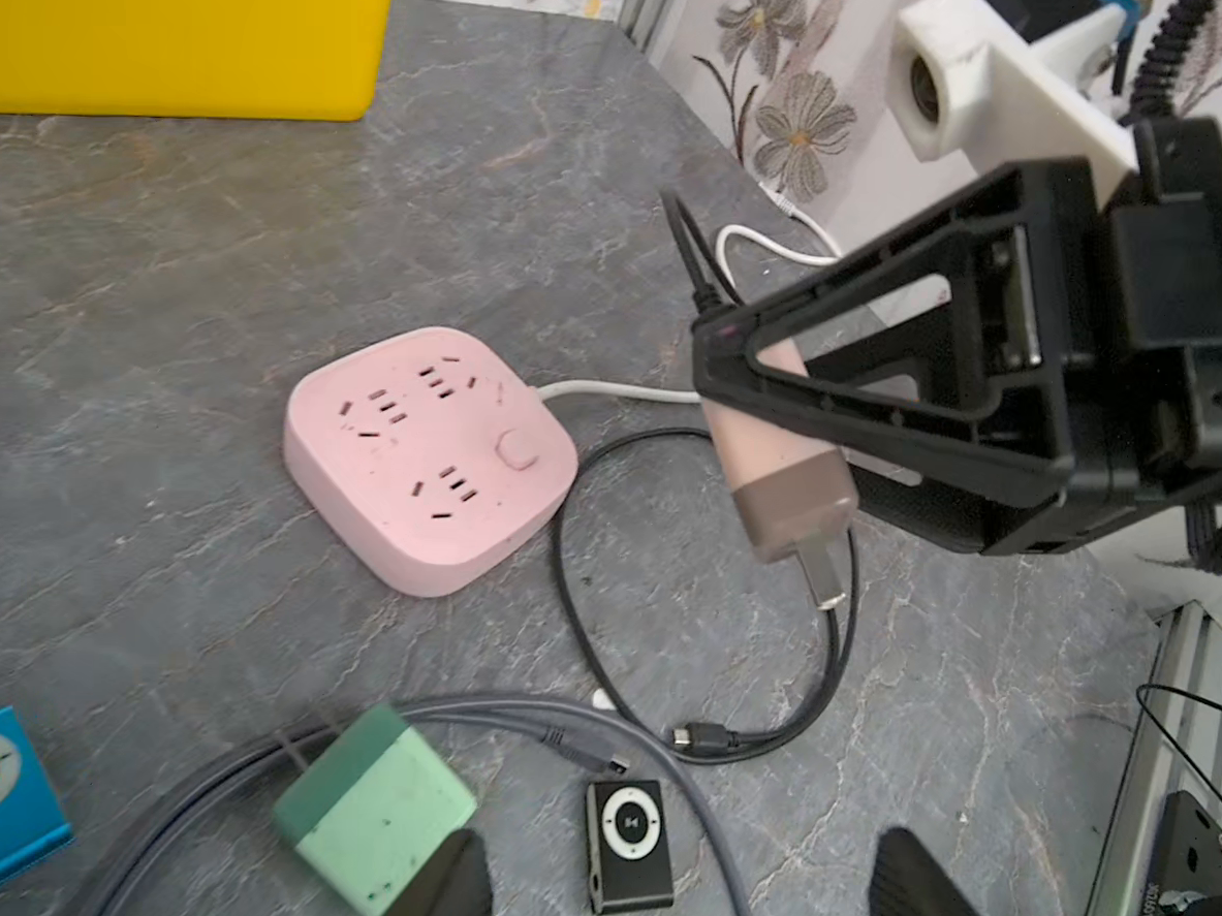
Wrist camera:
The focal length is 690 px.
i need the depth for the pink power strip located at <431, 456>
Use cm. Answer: Estimated at 27.9 cm.
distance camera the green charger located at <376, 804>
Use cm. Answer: I'd say 20.4 cm.
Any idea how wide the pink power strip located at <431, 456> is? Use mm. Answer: 102 mm wide.
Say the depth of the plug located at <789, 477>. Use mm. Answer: 157 mm from the camera.
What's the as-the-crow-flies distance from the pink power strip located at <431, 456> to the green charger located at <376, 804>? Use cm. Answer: About 12.3 cm apart.
